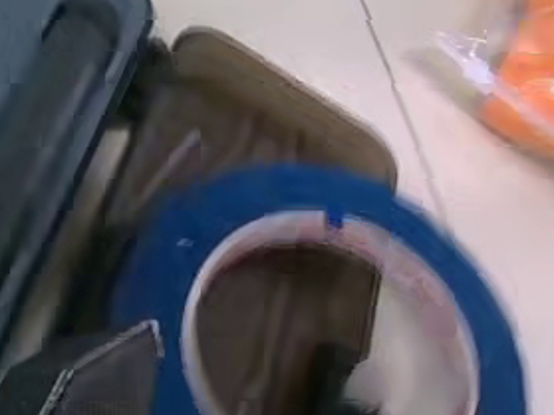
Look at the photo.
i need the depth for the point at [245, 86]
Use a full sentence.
The estimated depth of the point at [245, 86] from the camera is 0.260 meters.
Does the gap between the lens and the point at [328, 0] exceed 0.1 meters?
Yep.
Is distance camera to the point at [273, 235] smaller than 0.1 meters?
Nope.
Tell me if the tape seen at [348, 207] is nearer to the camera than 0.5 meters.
Yep.
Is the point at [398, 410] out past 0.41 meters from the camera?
Nope.
